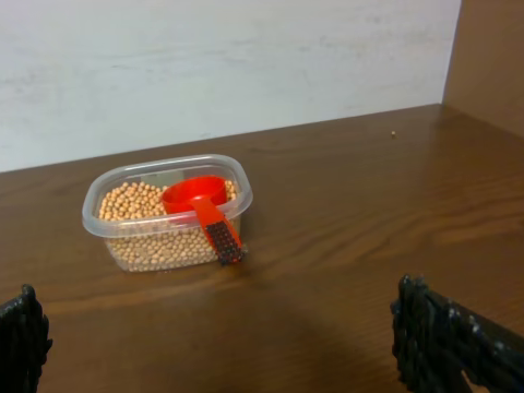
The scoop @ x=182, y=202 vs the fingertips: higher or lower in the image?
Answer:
Higher.
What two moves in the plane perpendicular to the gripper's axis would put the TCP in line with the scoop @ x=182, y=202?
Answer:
Left by 2.8 cm, then down by 7.3 cm.
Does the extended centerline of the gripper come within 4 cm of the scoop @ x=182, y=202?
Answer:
Nope.
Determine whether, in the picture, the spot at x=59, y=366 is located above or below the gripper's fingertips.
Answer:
Below.
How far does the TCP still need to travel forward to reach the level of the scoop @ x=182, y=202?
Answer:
~22.6 cm.
